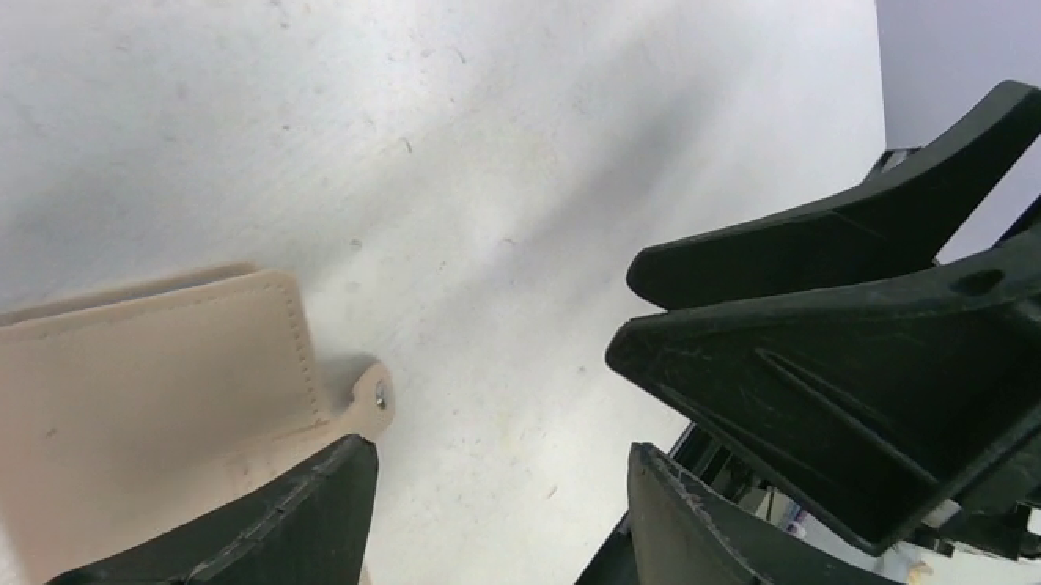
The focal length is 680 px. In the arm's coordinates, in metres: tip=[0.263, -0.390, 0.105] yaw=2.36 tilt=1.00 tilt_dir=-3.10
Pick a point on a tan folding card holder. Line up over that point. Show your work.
Tan folding card holder: pixel (139, 400)
Going straight down, the gripper lands at: (293, 385)
Gap right in the image: about -0.051 m
Gap up in the image: about 0.009 m (as if seen from straight overhead; perspective puts the point's pixel below the landing spot)
Image right, in the arm's axes = (cos(yaw), sin(yaw)) = (cos(2.36), sin(2.36)) = (-0.710, 0.704)
Image up, in the arm's axes = (-sin(yaw), cos(yaw)) = (-0.704, -0.710)
Move = gap right * image right + gap up * image up = -0.051 * (-0.710, 0.704) + 0.009 * (-0.704, -0.710) = (0.030, -0.042) m
Goal = tip + move = (0.263, -0.390) + (0.030, -0.042) = (0.293, -0.432) m
Length of the move = sqrt(0.030^2 + (-0.042)^2) = 0.052 m
Lined up to begin with (within 0.02 m)? 0.052 >= 0.02, so no
